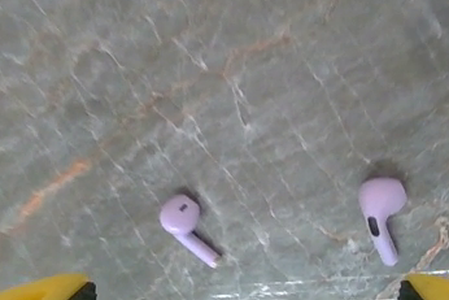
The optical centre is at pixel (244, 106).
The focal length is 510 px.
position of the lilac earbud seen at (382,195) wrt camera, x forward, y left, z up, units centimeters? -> [17.5, -4.8, -3.1]
